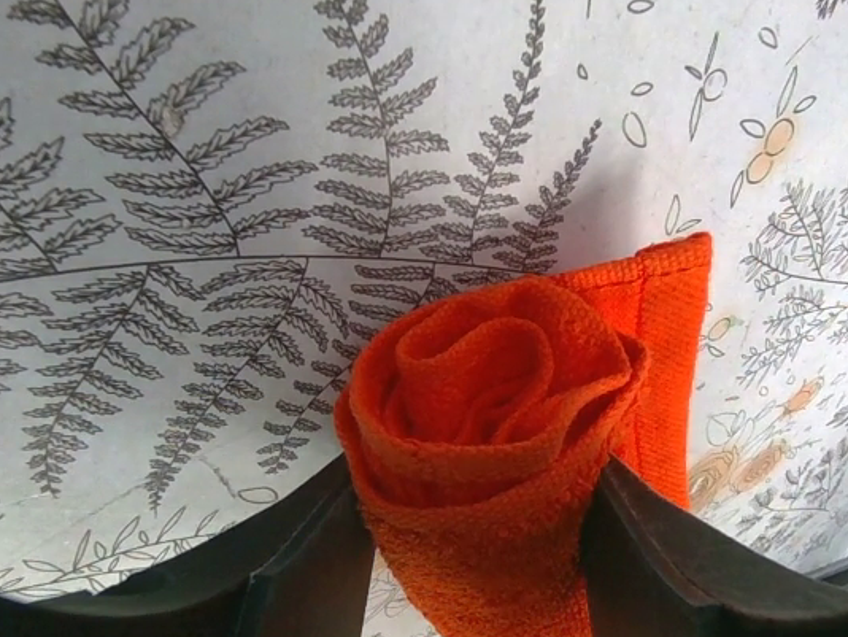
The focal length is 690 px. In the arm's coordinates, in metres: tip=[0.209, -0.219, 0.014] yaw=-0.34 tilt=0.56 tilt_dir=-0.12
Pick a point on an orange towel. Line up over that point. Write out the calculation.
Orange towel: at (526, 378)
Going straight down, the gripper lands at: (476, 455)
Gap right in the image ≈ 0.002 m
Gap up in the image ≈ 0.034 m
Image right, in the arm's axes = (cos(yaw), sin(yaw)) = (cos(-0.34), sin(-0.34)) = (0.943, -0.333)
Image up, in the arm's axes = (-sin(yaw), cos(yaw)) = (0.333, 0.943)
Move = gap right × image right + gap up × image up = 0.002 × (0.943, -0.333) + 0.034 × (0.333, 0.943) = (0.013, 0.031) m
New position = tip + move = (0.209, -0.219) + (0.013, 0.031) = (0.222, -0.188) m
Length of the move = √(0.013² + 0.031²) = 0.034 m
Lined up to begin with (within 0.02 m)? 0.034 ≥ 0.02, so no
